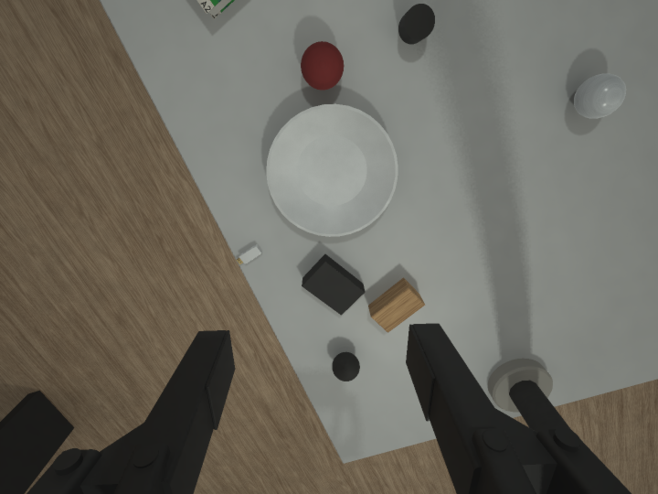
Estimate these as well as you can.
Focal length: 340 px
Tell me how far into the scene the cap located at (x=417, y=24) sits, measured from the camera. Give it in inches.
12.8
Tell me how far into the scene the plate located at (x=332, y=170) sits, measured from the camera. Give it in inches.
15.7
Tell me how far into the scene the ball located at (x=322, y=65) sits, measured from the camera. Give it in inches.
12.7
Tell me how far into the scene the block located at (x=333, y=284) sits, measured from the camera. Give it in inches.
17.1
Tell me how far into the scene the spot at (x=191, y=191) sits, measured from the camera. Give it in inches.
40.2
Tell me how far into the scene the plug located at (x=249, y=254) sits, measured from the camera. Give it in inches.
17.1
